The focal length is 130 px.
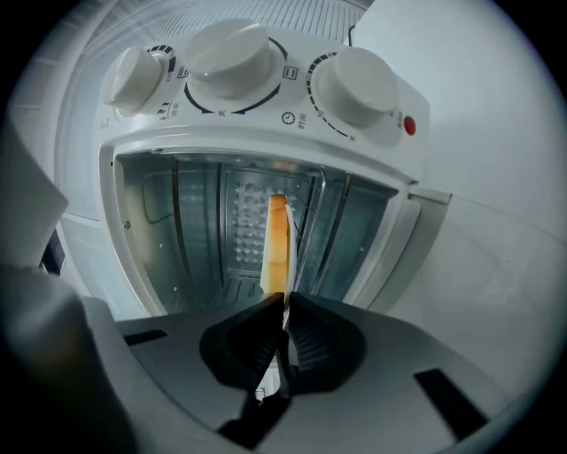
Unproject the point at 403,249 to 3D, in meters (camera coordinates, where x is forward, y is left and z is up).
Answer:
(0.090, -0.099, -0.019)

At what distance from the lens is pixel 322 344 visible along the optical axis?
6.2 cm

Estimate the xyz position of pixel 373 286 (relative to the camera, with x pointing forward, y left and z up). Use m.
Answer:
(0.107, -0.084, -0.057)

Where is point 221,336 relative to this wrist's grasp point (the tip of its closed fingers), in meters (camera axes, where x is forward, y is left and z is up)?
(-0.062, 0.020, 0.006)

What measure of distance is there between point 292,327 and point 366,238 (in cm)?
9.8

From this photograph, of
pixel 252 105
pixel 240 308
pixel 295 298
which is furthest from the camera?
pixel 295 298

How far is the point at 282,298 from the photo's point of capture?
0.099 meters

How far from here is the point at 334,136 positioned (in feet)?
0.181

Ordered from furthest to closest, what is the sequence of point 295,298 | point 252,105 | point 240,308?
1. point 295,298
2. point 240,308
3. point 252,105

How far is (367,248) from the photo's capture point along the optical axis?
0.108 meters

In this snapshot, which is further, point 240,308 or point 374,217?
point 374,217

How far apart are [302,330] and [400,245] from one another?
102mm

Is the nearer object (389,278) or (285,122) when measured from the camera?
(285,122)

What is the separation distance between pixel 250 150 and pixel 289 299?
108 mm

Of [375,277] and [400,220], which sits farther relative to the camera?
[375,277]

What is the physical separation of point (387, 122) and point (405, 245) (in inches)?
3.61

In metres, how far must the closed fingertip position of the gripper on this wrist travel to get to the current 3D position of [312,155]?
0.102

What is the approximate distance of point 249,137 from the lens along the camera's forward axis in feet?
0.190

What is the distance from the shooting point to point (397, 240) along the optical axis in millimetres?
88

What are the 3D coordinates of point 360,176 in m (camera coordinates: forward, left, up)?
(0.074, -0.046, 0.031)

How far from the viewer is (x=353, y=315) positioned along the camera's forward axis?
6.1 cm

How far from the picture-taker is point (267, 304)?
8.3cm

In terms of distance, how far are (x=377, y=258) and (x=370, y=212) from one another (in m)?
0.039

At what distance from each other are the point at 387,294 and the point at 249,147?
16.4cm

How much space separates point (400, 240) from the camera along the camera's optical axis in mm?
88

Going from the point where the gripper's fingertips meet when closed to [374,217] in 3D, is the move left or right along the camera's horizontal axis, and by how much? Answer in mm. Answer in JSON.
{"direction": "right", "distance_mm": 80}
